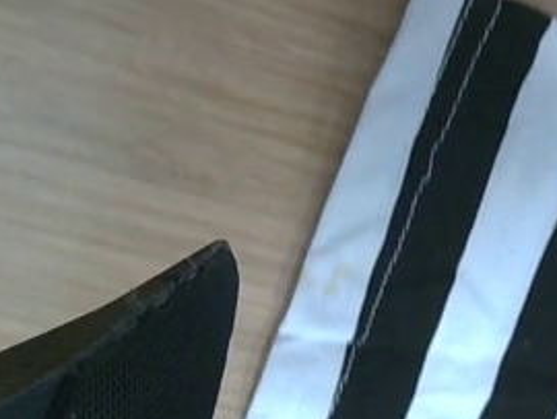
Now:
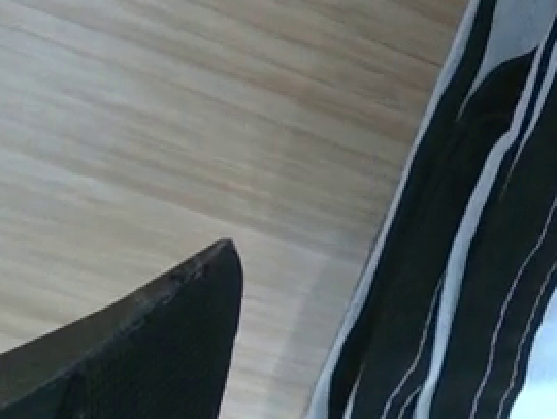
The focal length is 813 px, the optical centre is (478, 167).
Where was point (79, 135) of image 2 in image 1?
out of view
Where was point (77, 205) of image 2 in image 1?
out of view
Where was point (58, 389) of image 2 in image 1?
on the gripper
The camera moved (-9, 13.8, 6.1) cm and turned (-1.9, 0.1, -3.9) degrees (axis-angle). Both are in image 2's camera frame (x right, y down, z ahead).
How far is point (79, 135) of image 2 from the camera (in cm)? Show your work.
Same point in image 1: out of view, so can't triangulate
Depth: about 15.4 cm
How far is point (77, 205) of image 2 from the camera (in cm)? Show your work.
Same point in image 1: out of view, so can't triangulate
Depth: about 15.9 cm
